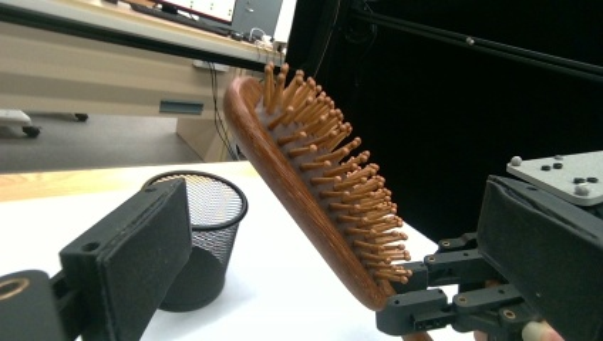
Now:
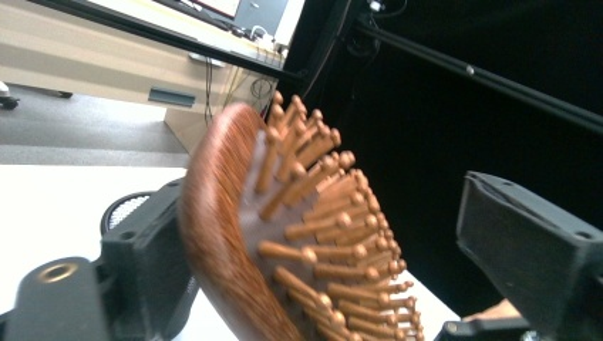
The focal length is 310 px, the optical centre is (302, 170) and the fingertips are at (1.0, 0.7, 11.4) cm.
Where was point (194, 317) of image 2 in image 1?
[228, 284]
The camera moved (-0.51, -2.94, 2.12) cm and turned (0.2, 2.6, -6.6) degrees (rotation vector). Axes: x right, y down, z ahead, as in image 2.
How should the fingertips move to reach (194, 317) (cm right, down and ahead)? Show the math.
Match in image 1: (228, 284)
Lens distortion: small
Without the rotation = (228, 284) rotated by (-0.2, -2.6, 6.6) degrees = (200, 277)
Disparity in y = 277 - 317 = -40 px
Pixels from centre = 277 - 170 = 107 px
Depth = (focal length · move down - pixels from centre · move ahead) / disparity = (310 · (-2.94) - 107 · 2.12) / (-40) = (-911.4 - 226.84) / (-40) = -1138.24 / (-40) = 28.5 cm
Right of the camera ≈ -10.1 cm
Down from the camera ≈ 13.7 cm
From the fingertips = (right, down, depth) - fingertips = (-10.1, 13.7, 28.5) - (1.0, 0.7, 11.4) = (-11.1, 13.0, 17.1) cm
Would the fingertips close on that exact spot? no
